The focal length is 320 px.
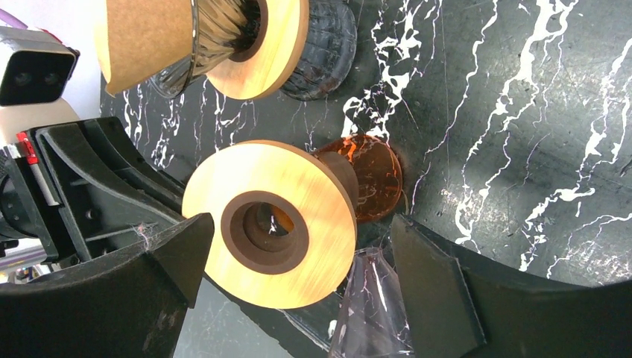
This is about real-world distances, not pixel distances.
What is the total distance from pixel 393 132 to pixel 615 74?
160 millimetres

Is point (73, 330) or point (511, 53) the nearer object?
point (73, 330)

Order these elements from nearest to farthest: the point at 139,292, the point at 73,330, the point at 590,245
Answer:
the point at 73,330
the point at 139,292
the point at 590,245

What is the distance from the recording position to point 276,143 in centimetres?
19.6

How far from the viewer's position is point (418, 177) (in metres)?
0.301

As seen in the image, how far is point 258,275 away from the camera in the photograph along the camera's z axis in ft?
0.730

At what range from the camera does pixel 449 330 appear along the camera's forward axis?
3.38 inches

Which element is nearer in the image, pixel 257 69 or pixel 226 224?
pixel 226 224

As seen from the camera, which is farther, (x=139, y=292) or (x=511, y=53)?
(x=511, y=53)

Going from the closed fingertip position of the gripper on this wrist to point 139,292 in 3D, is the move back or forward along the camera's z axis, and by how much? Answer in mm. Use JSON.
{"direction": "back", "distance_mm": 62}

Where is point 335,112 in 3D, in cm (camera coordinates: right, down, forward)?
(2.0, -7.3, 34.3)

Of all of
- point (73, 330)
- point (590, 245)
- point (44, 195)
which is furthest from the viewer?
point (590, 245)

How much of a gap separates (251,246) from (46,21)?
658 millimetres

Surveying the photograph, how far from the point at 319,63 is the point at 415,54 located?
86 mm

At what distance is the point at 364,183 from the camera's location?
11.91 inches

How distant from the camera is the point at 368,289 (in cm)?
34.7

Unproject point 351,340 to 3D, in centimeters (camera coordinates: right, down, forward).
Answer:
(4.1, 18.4, 37.5)

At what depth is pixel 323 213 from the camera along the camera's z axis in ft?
0.641

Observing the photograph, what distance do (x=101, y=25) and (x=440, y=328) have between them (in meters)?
0.210

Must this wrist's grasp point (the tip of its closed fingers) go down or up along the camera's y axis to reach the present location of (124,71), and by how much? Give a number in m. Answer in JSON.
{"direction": "up", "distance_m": 0.085}

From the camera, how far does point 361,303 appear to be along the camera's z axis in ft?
1.170

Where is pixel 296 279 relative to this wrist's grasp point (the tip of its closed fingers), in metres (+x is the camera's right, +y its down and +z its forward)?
(-0.006, 0.047, 0.065)

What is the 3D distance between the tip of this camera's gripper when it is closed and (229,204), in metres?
0.078

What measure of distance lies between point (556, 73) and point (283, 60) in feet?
0.652

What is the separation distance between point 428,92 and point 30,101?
300 millimetres

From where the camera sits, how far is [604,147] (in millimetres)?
223

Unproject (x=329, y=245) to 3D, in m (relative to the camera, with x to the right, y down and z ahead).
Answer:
(0.008, 0.039, 0.200)
